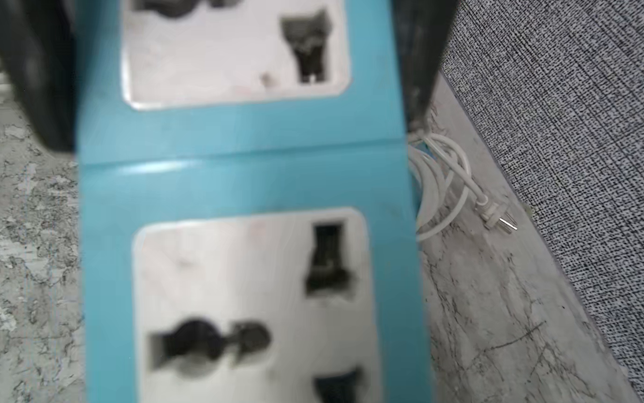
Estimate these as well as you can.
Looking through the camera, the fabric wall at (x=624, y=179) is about 39.0 cm away.
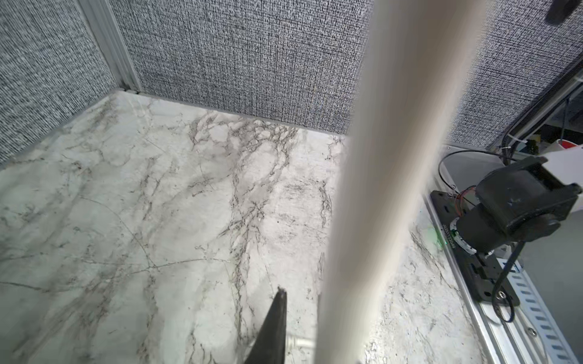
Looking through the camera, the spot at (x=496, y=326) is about 28.2 cm away.
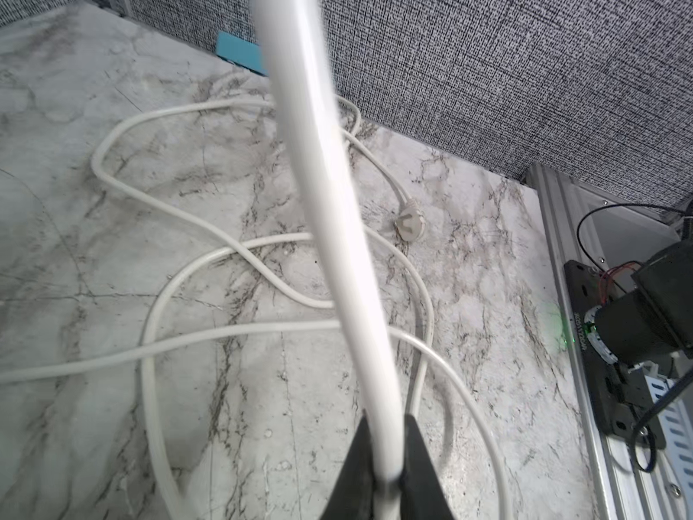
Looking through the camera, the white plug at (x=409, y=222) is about 31.0 cm away.
